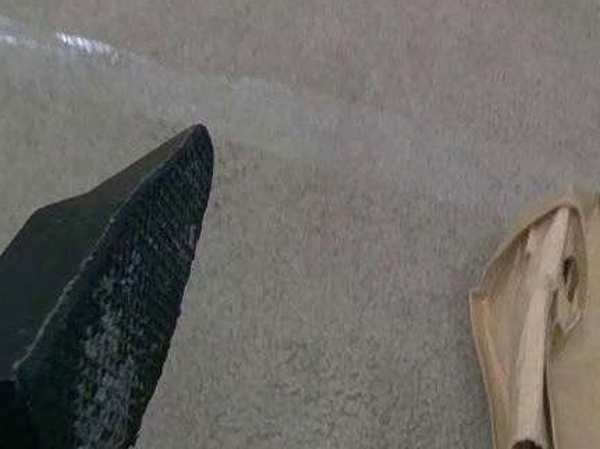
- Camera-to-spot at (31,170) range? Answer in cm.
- 35.8 cm
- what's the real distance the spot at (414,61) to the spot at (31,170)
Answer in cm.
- 20.3 cm
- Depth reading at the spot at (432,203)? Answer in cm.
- 33.9 cm
